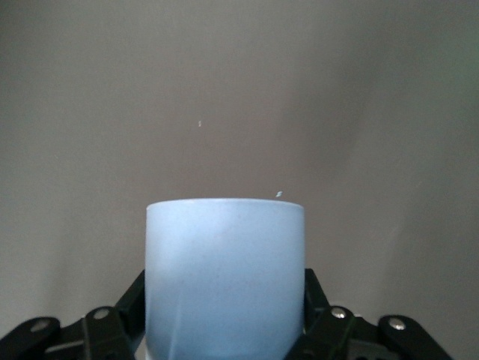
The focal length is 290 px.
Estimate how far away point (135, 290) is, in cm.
13.0
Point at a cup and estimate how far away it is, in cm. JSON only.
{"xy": [225, 264], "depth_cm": 10.3}
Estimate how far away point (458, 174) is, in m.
0.450
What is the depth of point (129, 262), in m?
0.432
